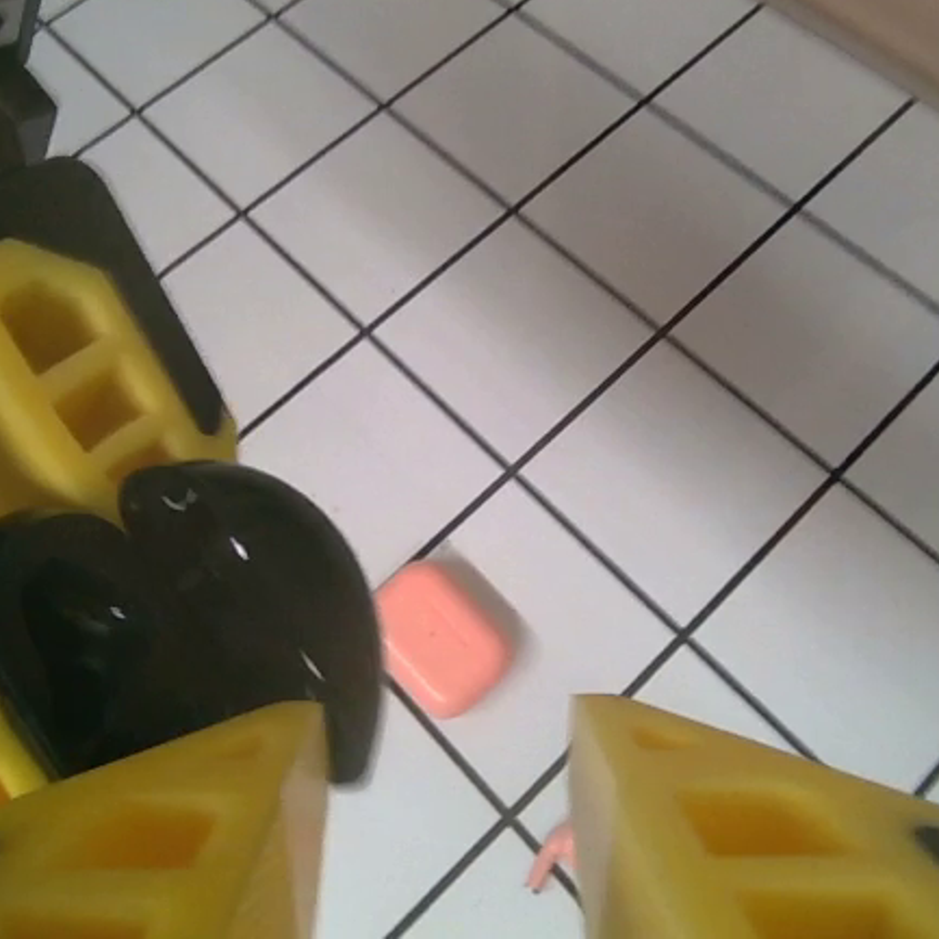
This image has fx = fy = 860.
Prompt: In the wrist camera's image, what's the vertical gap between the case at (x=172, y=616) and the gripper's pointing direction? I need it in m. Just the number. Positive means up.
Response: 0.007

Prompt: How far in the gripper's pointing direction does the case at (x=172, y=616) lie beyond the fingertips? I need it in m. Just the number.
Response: 0.013

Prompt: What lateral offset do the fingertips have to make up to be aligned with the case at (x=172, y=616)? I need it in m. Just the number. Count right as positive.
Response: -0.033

